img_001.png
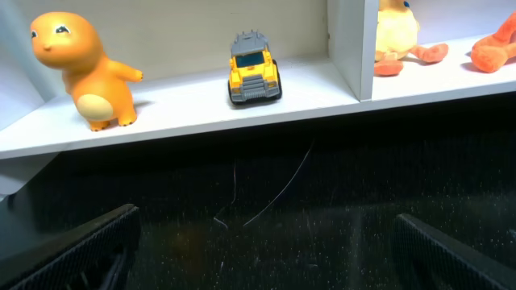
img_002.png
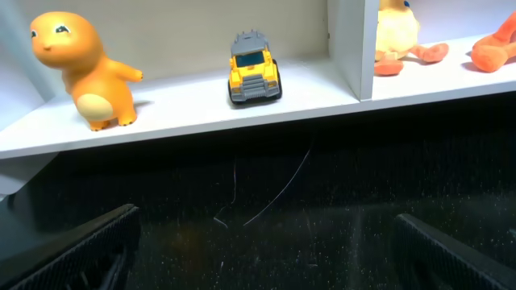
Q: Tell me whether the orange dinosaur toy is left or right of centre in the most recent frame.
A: left
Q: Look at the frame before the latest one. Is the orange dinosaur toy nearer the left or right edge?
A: right
